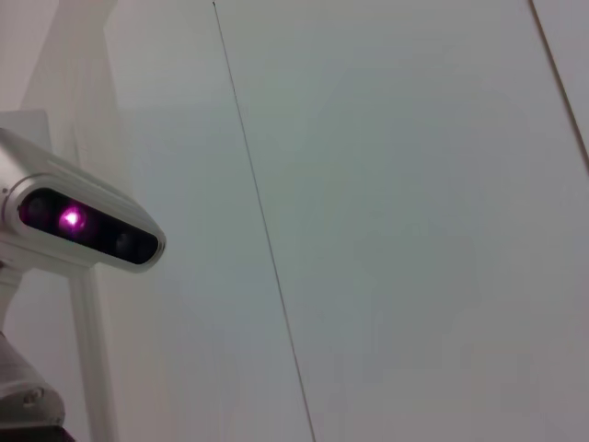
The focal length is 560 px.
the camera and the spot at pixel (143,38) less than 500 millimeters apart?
Nope

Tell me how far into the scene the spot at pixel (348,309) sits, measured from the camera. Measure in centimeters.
Approx. 51.5 centimeters

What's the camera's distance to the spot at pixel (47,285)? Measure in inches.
Approx. 46.7 inches

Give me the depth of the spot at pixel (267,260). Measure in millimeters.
Approx. 612 millimeters

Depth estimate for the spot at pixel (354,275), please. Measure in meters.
Approx. 0.503 meters

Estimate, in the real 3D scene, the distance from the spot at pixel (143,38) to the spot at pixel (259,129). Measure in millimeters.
Approx. 348 millimeters

